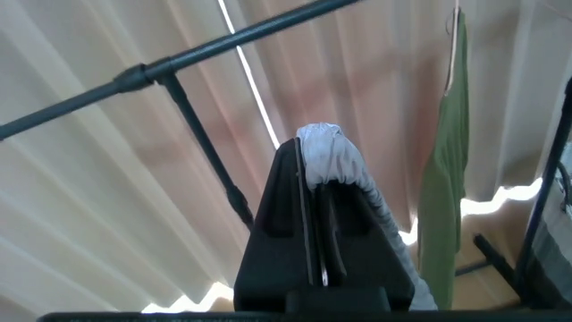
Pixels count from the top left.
Looking at the spot at (103,268) and the spot at (38,76), the camera sits closer to the spot at (38,76).
In this image, the depth of the spot at (485,241) is roughly 108.2 centimeters.
Judging by eye, the spot at (85,170) is 77.3 centimeters from the camera.
The spot at (365,100) has a depth from the camera of 75.7 centimeters.
Taking depth into account, the spot at (365,100) and the spot at (485,241) are 78.0 centimeters apart.
The real-world distance between the spot at (85,170) and the spot at (29,270) is approximately 54.9 centimeters.
